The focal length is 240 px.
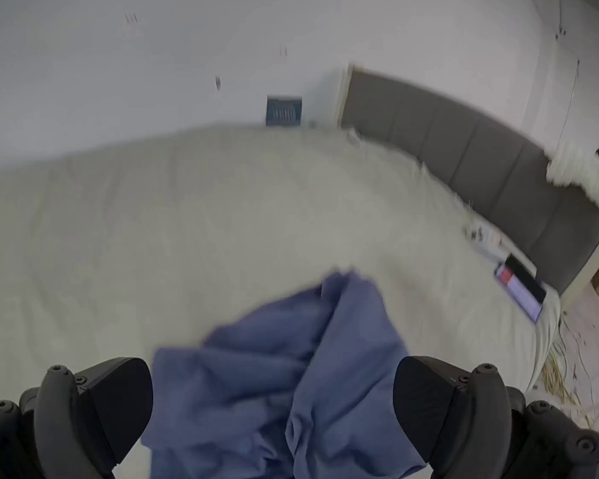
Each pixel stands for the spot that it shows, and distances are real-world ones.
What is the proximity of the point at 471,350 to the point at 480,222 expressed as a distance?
1.420 ft

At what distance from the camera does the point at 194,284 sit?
326mm

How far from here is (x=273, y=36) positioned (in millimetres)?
784

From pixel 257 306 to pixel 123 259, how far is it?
235 millimetres

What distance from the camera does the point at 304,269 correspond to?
39.0cm

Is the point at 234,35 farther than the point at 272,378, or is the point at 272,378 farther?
the point at 234,35

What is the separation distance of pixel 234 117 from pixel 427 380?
109.5 centimetres

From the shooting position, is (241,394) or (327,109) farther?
(327,109)

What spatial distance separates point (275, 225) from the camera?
0.462 metres

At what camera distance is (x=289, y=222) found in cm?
47.5

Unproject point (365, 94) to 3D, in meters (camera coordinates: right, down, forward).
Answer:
(0.298, -0.622, 0.913)

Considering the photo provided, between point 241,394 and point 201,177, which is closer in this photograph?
point 241,394

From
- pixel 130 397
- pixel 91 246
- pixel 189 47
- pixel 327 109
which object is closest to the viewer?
pixel 130 397

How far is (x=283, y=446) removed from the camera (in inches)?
7.08

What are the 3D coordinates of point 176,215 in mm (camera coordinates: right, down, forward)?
(-241, -48, 434)

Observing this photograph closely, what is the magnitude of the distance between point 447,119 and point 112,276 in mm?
954

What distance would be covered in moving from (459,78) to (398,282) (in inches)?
82.30

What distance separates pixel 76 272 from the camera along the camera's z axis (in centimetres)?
27.6

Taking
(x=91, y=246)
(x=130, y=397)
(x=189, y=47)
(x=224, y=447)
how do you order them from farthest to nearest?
(x=189, y=47)
(x=91, y=246)
(x=224, y=447)
(x=130, y=397)

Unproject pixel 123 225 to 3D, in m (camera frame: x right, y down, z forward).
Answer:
(-0.334, -0.028, 0.380)

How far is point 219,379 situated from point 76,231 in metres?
0.409

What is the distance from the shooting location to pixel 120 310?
0.854 ft

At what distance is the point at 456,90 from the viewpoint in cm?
150.5
